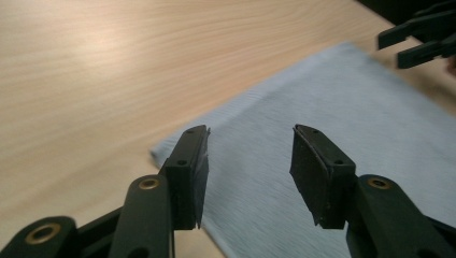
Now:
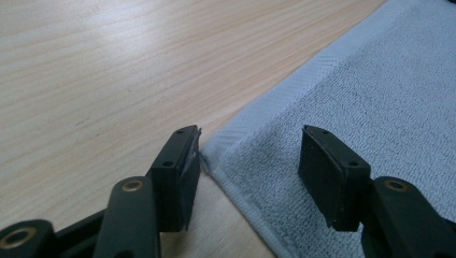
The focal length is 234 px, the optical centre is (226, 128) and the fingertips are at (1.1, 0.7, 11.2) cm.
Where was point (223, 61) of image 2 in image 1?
[177, 88]
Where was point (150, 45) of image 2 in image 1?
[122, 72]
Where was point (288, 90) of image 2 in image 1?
[222, 113]
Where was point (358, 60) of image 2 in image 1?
[276, 95]
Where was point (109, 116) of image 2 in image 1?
[86, 121]
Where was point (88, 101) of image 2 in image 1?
[71, 109]
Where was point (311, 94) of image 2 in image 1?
[237, 116]
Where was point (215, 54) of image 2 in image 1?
[172, 82]
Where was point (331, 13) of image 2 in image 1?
[265, 59]
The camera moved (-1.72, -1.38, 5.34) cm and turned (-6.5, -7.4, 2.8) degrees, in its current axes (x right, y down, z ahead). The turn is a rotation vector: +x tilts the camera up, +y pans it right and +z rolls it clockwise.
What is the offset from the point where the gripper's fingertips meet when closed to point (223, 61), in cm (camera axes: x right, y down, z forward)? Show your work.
Match in image 1: (177, 88)
Lens distortion: small
Corrected for the turn = (177, 88) rotated by (6.5, 7.4, -2.8) degrees = (205, 63)
Disparity in x = 205 − 223 = -18 px
Pixels from centre = 205 − 226 = -21 px
Depth = (focal length × move right − pixels from centre × move ahead) ÷ disparity = (234 × (-1.72) − (-21) × 5.34) ÷ (-18) = (-402.48 − (-112.14)) ÷ (-18) = -290.34 ÷ (-18) = 16.1 cm
Right of the camera = (x − centre x) × depth ÷ focal length = (223 − 226) × 16.1 ÷ 234 = -0.2 cm
Down from the camera = (y − centre y) × depth ÷ focal length = (61 − 128) × 16.1 ÷ 234 = -4.6 cm
From the fingertips = (right, down, depth) − fingertips = (-0.2, -4.6, 16.1) − (1.1, 0.7, 11.2) = (-1.3, -5.3, 4.9) cm
Is that point where the fingertips would close? no
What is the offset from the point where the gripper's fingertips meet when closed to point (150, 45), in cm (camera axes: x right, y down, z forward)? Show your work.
Match in image 1: (122, 72)
Lens distortion: small
Corrected for the turn = (122, 72) rotated by (6.5, 7.4, -2.8) degrees = (151, 51)
Disparity in y = 51 − 45 = 6 px, too small to triangulate
Depth ≈ 14.9 cm
Right of the camera = (x − centre x) × depth ÷ focal length = (150 − 226) × 14.9 ÷ 234 = -4.8 cm
Down from the camera = (y − centre y) × depth ÷ focal length = (45 − 128) × 14.9 ÷ 234 = -5.3 cm
From the fingertips = (right, down, depth) − fingertips = (-4.8, -5.3, 14.9) − (1.1, 0.7, 11.2) = (-5.9, -6.0, 3.7) cm
Is that point where the fingertips would close? no
